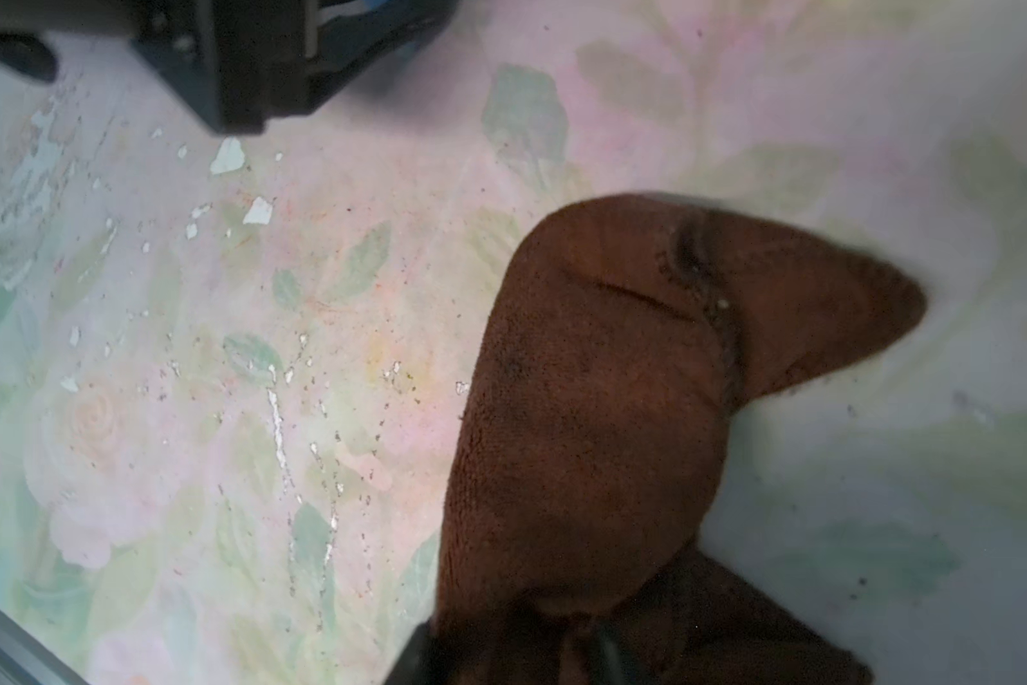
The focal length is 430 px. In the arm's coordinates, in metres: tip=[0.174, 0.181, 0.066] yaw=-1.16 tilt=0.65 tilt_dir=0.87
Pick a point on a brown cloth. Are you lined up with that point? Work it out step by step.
Brown cloth: at (601, 391)
Going straight down, the gripper lands at: (554, 567)
Offset right in the image ≈ 0.019 m
Offset up in the image ≈ 0.053 m
Image right, in the arm's axes = (cos(yaw), sin(yaw)) = (cos(-1.16), sin(-1.16)) = (0.399, -0.917)
Image up, in the arm's axes = (-sin(yaw), cos(yaw)) = (0.917, 0.399)
Move = offset right * image right + offset up * image up = 0.019 * (0.399, -0.917) + 0.053 * (0.917, 0.399) = (0.056, 0.004) m
Goal = tip + move = (0.174, 0.181) + (0.056, 0.004) = (0.230, 0.185) m
Distance to move = sqrt(0.056^2 + 0.004^2) = 0.056 m
Lined up (within 0.02 m)? 0.056 >= 0.02, so no
